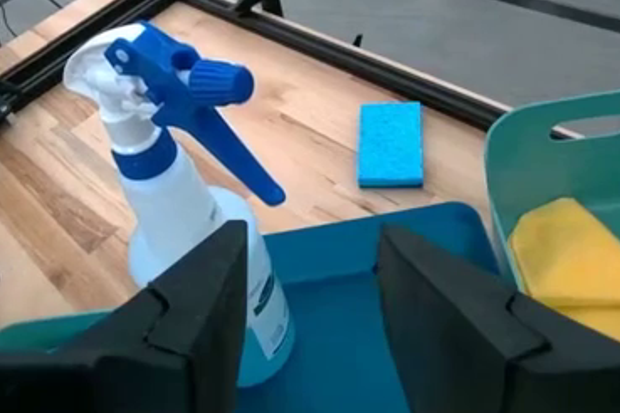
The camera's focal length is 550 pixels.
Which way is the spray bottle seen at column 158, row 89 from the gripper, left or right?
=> Left.
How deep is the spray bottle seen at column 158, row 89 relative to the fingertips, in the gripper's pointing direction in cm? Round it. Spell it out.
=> Twelve centimetres.
